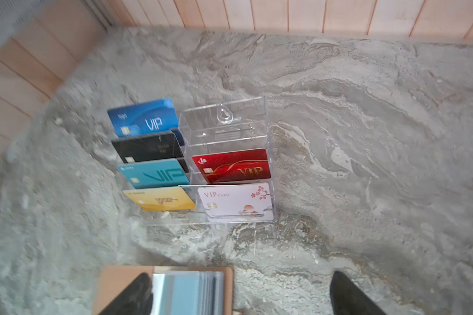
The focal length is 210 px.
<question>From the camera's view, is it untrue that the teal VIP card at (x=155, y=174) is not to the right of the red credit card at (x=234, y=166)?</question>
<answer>no</answer>
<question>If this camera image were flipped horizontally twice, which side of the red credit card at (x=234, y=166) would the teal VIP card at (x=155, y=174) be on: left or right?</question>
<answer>left</answer>
